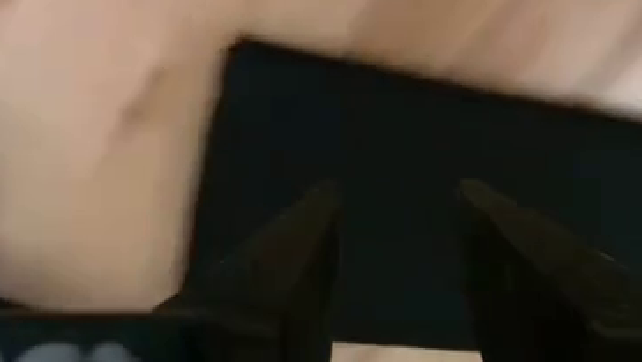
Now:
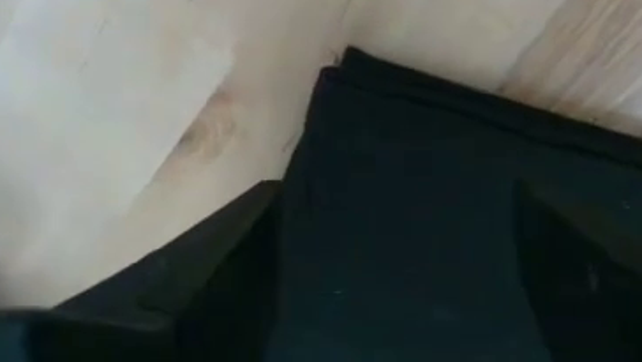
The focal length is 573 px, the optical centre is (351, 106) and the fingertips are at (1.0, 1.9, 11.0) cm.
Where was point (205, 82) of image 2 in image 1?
[140, 65]
